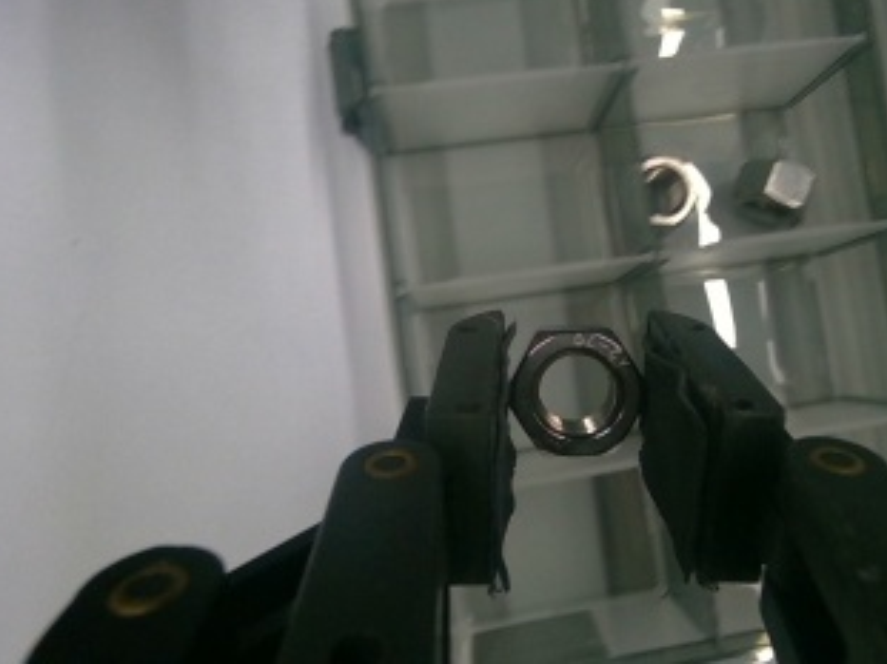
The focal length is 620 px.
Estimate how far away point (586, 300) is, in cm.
19.0
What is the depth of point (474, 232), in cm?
19.0
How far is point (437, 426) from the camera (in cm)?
7.2
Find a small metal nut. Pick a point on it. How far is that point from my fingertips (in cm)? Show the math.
Where the fingertips would meet: at (569, 357), depth ≈ 11.2 cm
Small metal nut: at (777, 183), depth ≈ 17.8 cm
Ahead = object depth − fingertip depth = 17.8 − 11.2 = 6.6 cm
Right of the fingertips ≈ 6.5 cm
Down from the fingertips ≈ -4.6 cm
Total distance = √(ahead² + right² + down²) = √(6.6² + 6.5² + (-4.6)²) = 10.3 cm
